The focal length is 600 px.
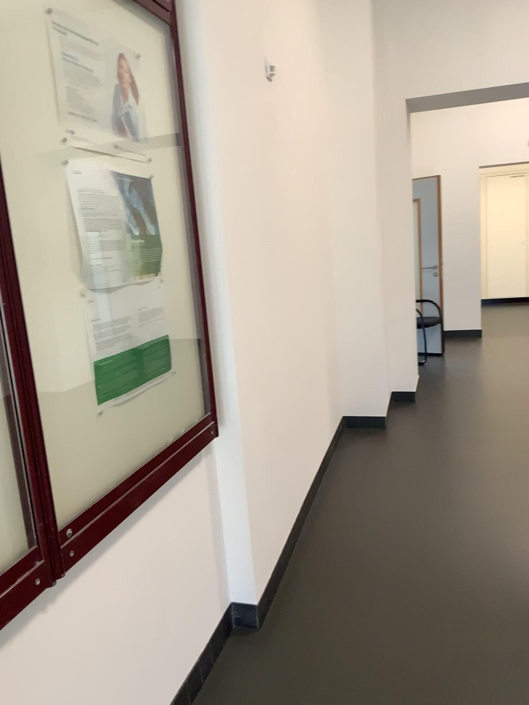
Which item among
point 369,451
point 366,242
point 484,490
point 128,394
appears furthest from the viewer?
point 366,242

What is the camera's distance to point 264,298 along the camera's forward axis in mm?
2570

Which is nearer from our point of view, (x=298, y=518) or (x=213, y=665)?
(x=213, y=665)

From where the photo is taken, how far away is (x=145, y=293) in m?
1.71

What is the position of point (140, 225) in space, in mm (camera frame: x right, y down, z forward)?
(-346, -354, 1679)

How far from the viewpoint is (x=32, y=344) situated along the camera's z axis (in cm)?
125

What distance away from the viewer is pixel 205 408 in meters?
2.09

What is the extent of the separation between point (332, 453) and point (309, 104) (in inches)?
86.9

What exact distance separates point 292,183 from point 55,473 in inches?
89.4

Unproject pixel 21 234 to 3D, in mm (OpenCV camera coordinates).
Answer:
(-486, -237, 1205)

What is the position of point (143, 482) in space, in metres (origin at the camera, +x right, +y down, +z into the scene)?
(-0.32, 0.35, 1.61)

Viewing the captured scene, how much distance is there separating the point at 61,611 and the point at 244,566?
1.03 m

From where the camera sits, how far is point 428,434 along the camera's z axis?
14.1ft

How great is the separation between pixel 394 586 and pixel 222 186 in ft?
5.68

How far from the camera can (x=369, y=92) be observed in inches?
165

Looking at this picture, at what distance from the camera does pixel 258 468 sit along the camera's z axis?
7.93 feet

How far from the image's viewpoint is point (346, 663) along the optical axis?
2068 millimetres

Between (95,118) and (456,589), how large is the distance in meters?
2.16

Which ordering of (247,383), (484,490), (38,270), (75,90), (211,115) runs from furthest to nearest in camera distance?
(484,490), (247,383), (211,115), (75,90), (38,270)

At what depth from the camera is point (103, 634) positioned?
4.95 ft

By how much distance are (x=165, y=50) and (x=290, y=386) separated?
5.34 feet

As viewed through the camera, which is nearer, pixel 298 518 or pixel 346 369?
pixel 298 518

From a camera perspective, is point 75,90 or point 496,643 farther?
point 496,643
